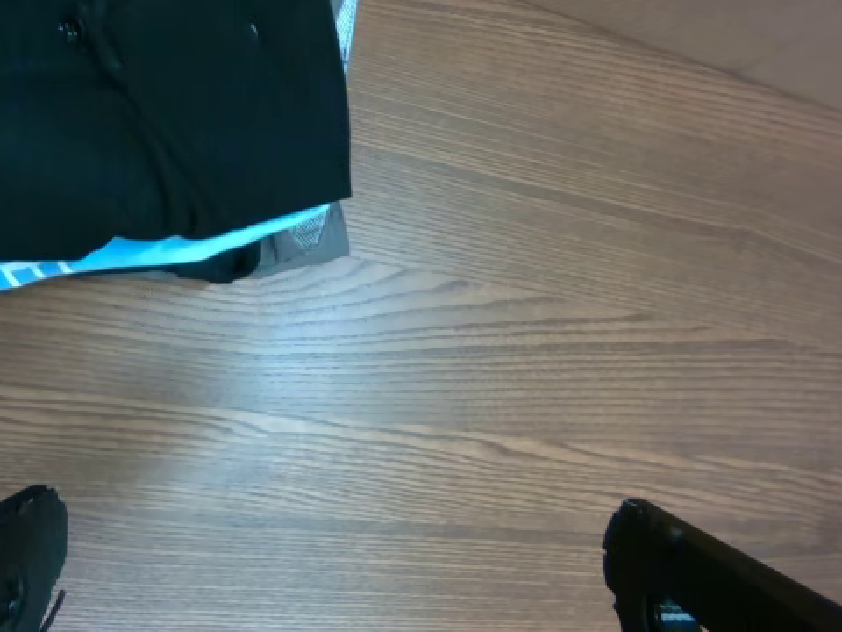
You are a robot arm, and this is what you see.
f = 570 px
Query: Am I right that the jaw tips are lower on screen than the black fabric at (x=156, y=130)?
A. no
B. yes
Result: B
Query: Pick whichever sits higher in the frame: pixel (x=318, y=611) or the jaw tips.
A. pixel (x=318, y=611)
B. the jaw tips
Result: B
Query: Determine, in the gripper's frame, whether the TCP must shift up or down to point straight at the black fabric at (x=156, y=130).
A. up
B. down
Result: A
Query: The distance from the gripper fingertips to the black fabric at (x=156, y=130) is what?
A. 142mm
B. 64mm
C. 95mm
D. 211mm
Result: D
